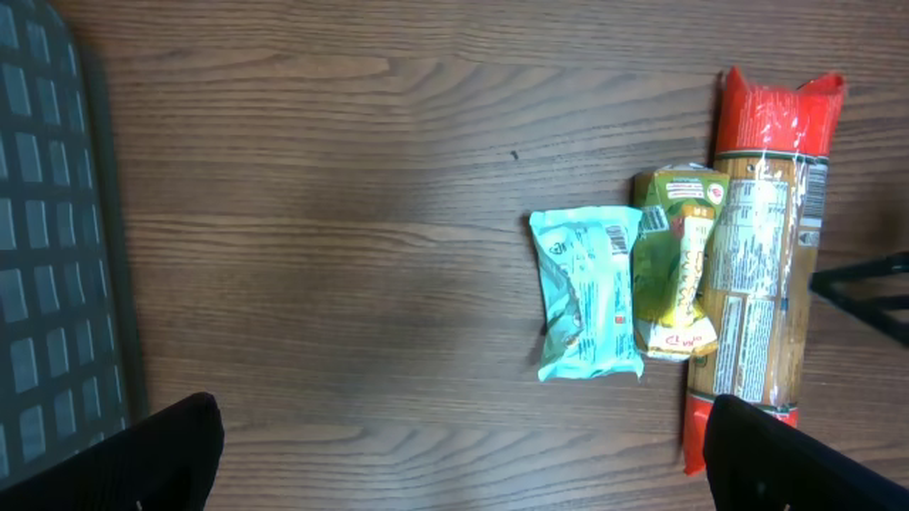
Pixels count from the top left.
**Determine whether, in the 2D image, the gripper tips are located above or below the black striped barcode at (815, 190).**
In the 2D image, the gripper tips are below the black striped barcode at (815, 190).

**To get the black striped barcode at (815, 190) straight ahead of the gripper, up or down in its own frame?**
The gripper should go down.

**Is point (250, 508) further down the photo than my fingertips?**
Yes.

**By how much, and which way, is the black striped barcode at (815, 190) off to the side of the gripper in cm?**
Should be 25.6 cm right.

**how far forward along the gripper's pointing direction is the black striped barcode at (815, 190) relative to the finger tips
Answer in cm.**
Something like 24.3 cm.

